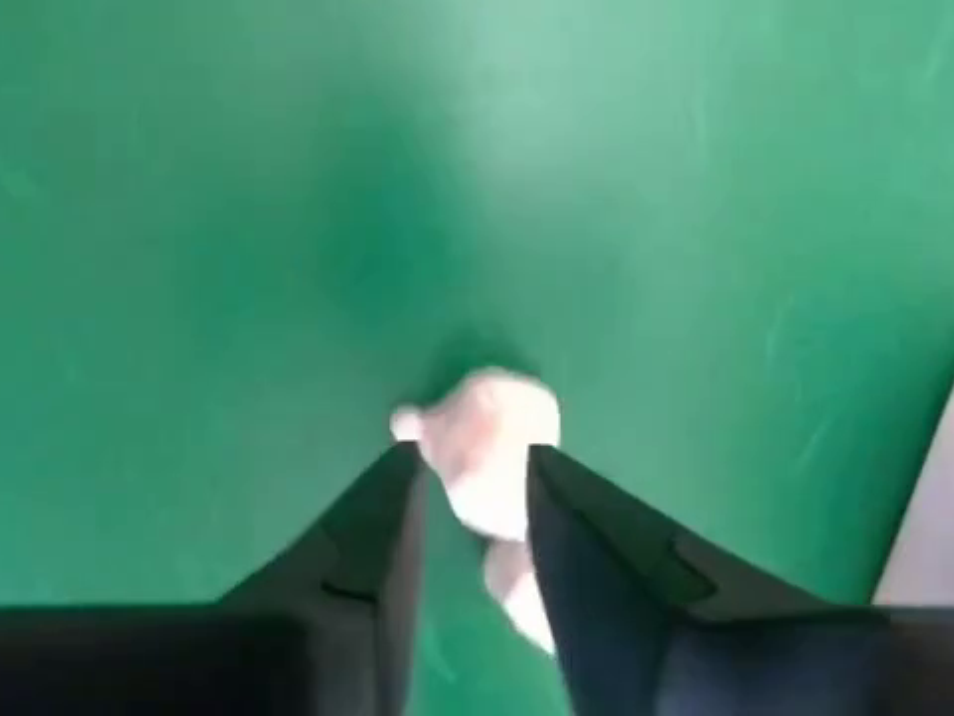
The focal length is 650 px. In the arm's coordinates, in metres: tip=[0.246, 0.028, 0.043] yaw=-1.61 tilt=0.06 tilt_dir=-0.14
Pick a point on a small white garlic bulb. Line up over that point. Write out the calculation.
Small white garlic bulb: pixel (481, 432)
Going straight down, the gripper lands at: (460, 392)
Offset right in the image ≈ 0.004 m
Offset up in the image ≈ -0.006 m
Image right, in the arm's axes = (cos(yaw), sin(yaw)) = (cos(-1.61), sin(-1.61)) = (-0.039, -0.999)
Image up, in the arm's axes = (-sin(yaw), cos(yaw)) = (0.999, -0.039)
Move = offset right * image right + offset up * image up = 0.004 * (-0.039, -0.999) + (-0.006) * (0.999, -0.039) = (-0.006, -0.004) m
New position = tip + move = (0.246, 0.028) + (-0.006, -0.004) = (0.240, 0.024) m
Distance to move = sqrt((-0.006)^2 + (-0.004)^2) = 0.007 m
Lined up before moving (within 0.02 m)? 0.007 < 0.02, so yes
